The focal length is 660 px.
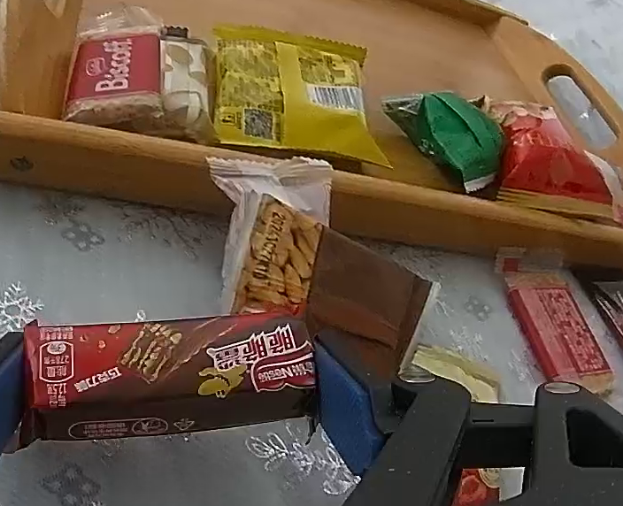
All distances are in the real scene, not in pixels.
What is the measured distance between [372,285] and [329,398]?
0.079 meters

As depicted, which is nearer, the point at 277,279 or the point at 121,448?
the point at 121,448

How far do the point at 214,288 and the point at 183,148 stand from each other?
47 mm

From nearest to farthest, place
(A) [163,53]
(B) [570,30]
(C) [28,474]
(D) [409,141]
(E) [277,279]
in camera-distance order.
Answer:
1. (C) [28,474]
2. (E) [277,279]
3. (A) [163,53]
4. (D) [409,141]
5. (B) [570,30]

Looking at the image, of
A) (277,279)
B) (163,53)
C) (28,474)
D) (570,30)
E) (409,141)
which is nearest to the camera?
(28,474)

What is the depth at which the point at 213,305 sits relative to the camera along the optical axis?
0.205 m

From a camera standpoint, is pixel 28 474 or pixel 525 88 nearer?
pixel 28 474

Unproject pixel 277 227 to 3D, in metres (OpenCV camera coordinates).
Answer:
(-0.010, -0.008, 0.199)

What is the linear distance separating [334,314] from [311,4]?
249mm

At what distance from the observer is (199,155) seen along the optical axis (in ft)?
0.696

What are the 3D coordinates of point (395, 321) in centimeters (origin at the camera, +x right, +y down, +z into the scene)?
(2.7, 2.1, 20.6)

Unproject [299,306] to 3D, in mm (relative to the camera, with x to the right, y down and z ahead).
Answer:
(-3, 15, 192)

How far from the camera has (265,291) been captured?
0.191 m

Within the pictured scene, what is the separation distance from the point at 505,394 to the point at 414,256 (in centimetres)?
6.7

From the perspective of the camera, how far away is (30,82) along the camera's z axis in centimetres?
21.3

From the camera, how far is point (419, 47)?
40.2 cm

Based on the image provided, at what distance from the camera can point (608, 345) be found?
0.911 feet

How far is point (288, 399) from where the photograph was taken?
0.457ft

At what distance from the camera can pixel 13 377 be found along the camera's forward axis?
11.8 cm

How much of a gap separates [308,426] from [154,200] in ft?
0.303

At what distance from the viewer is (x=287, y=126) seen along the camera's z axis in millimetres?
257

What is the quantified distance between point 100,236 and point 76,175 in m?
0.022

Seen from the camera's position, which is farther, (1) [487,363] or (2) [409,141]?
(2) [409,141]
